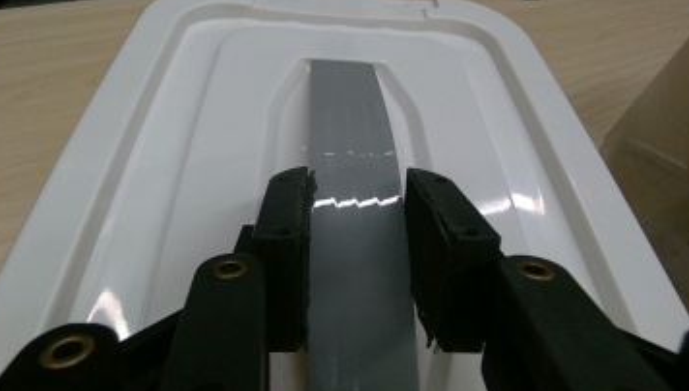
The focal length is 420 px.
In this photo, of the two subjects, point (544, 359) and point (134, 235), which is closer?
point (544, 359)

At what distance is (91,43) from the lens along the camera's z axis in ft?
1.077

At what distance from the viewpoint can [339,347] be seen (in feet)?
0.278

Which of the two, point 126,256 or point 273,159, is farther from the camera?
point 273,159

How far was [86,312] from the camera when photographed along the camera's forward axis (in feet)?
0.366

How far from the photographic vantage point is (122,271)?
4.95 inches

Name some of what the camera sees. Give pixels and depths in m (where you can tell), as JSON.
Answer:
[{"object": "lid", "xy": [153, 146], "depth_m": 0.167}, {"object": "grey handle", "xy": [351, 117]}]

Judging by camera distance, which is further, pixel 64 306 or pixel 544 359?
pixel 64 306

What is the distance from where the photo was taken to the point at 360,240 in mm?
97

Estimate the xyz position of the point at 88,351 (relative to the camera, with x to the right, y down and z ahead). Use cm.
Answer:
(-3.5, 2.1, 5.6)

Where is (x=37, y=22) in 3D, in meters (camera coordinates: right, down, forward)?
(-0.257, -0.145, 0.333)

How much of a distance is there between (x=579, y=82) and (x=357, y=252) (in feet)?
1.306

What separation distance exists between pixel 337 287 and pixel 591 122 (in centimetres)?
36.5

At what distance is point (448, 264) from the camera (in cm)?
7.7

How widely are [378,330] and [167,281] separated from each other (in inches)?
2.80

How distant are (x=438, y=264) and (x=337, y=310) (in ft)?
0.076

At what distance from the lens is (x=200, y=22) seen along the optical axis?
21.4 cm

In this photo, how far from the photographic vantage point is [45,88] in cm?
29.5
